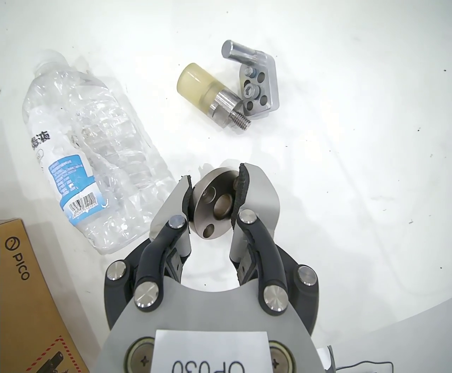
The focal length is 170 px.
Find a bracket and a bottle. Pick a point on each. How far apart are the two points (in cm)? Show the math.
Bracket: pixel (259, 82), depth ≈ 11.6 cm
Bottle: pixel (88, 151), depth ≈ 12.6 cm
Difference across the image ≈ 13.4 cm
Depth difference = 12.6 - 11.6 = 1.0 cm
Distance = √(difference across the image² + depth difference²) = √(13.4² + 1.0²) = 13.4 cm
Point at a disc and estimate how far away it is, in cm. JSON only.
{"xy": [202, 212], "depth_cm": 10.2}
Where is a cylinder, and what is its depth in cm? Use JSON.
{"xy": [208, 95], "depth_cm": 12.2}
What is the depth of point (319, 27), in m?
0.114
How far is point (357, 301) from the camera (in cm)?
14.4
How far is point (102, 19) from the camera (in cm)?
14.6
